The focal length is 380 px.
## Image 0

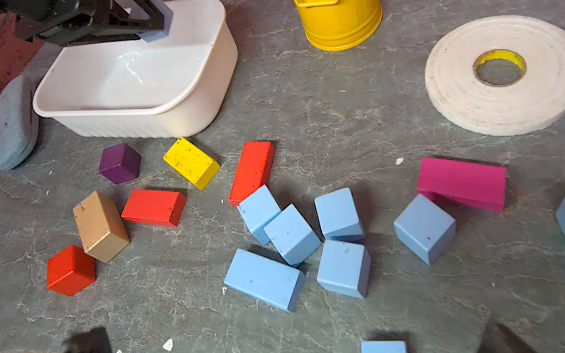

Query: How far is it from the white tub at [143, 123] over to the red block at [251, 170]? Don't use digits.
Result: one hundred thirty-three millimetres
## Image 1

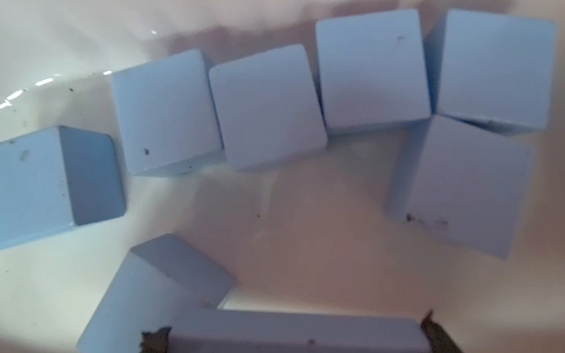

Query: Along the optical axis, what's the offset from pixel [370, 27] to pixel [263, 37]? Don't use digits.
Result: twenty-one millimetres
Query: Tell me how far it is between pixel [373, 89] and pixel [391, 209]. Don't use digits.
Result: forty-two millimetres
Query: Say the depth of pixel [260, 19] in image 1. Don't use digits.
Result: one hundred fifteen millimetres
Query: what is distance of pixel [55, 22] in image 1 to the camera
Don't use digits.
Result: one hundred thirteen millimetres
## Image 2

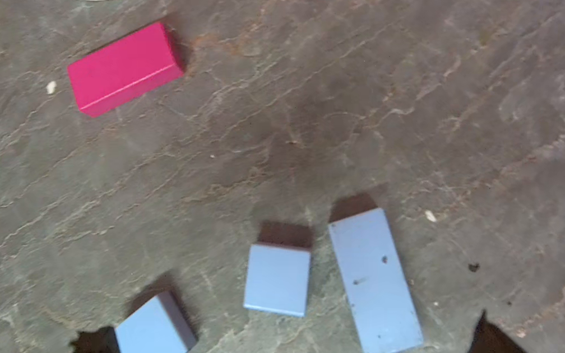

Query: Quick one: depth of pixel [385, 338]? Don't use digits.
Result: one hundred eighty-one millimetres
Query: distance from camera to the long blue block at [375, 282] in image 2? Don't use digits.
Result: one hundred eighty-four millimetres
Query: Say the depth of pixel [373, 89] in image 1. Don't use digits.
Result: one hundred five millimetres
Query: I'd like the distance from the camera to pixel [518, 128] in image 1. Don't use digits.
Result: one hundred three millimetres
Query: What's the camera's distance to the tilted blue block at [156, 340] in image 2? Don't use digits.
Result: one hundred ninety-three millimetres
